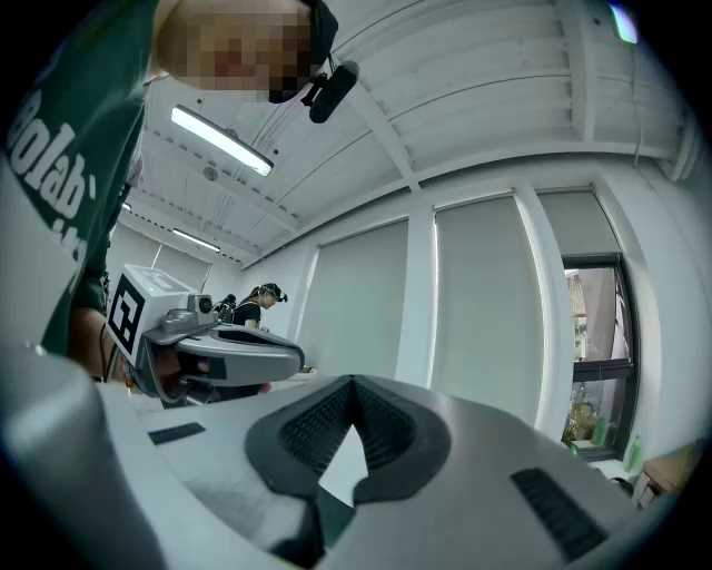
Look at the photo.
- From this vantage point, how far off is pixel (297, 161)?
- I'd say 152.0 centimeters.
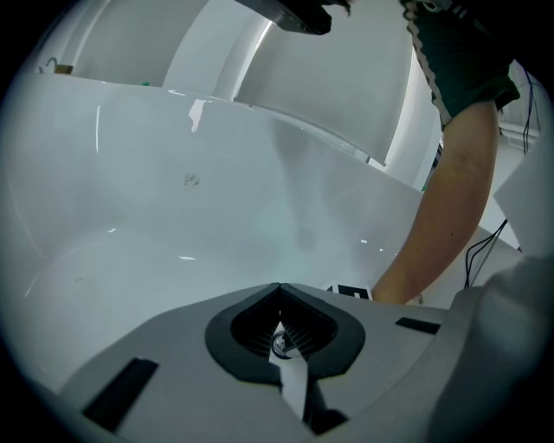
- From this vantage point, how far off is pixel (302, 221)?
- I'd say 31.5 centimeters.
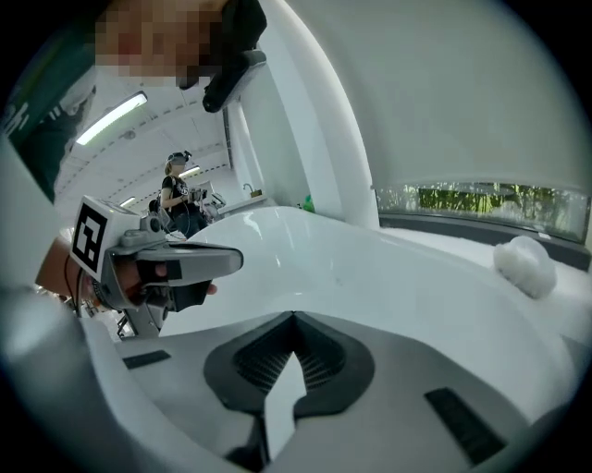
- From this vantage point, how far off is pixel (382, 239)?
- I'd say 26.6 centimeters.
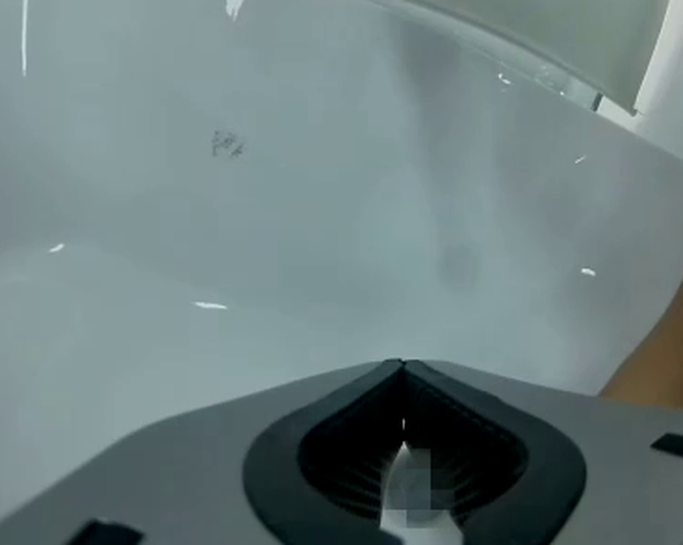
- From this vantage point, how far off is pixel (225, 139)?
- I'd say 29.5 centimeters.
